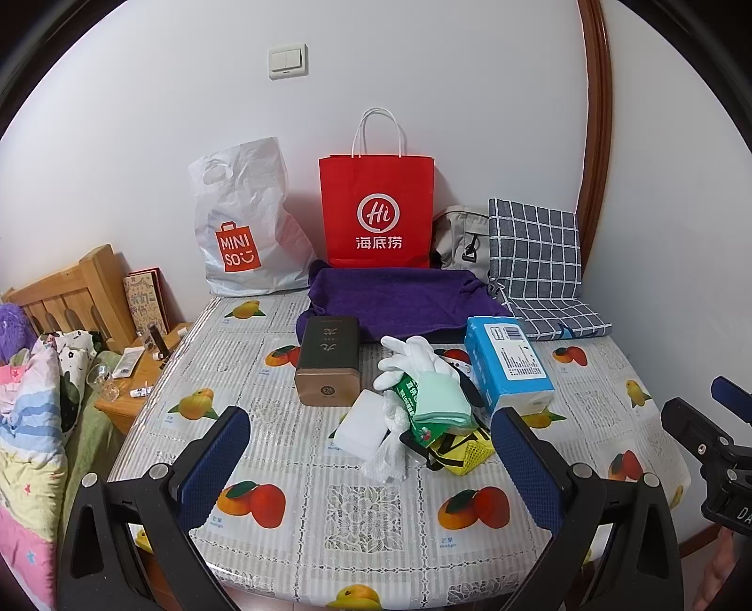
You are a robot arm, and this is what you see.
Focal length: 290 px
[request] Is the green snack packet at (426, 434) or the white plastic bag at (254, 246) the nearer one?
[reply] The green snack packet
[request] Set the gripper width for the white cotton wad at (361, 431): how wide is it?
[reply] 4.8 cm
